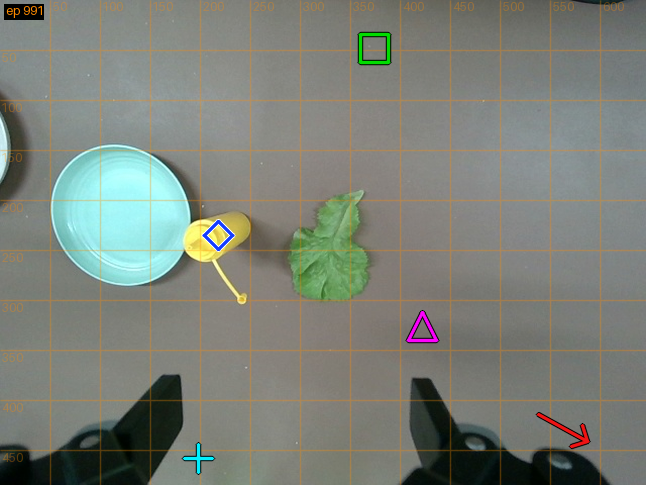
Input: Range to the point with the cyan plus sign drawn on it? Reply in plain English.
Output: From where the picture was taken, the point with the cyan plus sign drawn on it is about 64.0 centimeters away.
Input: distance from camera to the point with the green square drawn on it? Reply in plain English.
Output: As far as I can tell, the point with the green square drawn on it is 51.9 centimeters from the camera.
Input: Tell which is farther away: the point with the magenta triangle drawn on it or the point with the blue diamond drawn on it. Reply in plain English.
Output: Measured from the camera, the farther of the point with the magenta triangle drawn on it and the point with the blue diamond drawn on it is the point with the magenta triangle drawn on it.
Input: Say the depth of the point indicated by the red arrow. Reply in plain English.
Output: The point indicated by the red arrow appears at a camera distance of 61.3 centimeters.
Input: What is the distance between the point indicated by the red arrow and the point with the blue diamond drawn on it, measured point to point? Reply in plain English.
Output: A string stretched from the point indicated by the red arrow to the point with the blue diamond drawn on it would measure 65.0 centimeters.
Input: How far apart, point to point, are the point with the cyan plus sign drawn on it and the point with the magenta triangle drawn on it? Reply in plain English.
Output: From the point with the cyan plus sign drawn on it to the point with the magenta triangle drawn on it it is 42.8 centimeters.
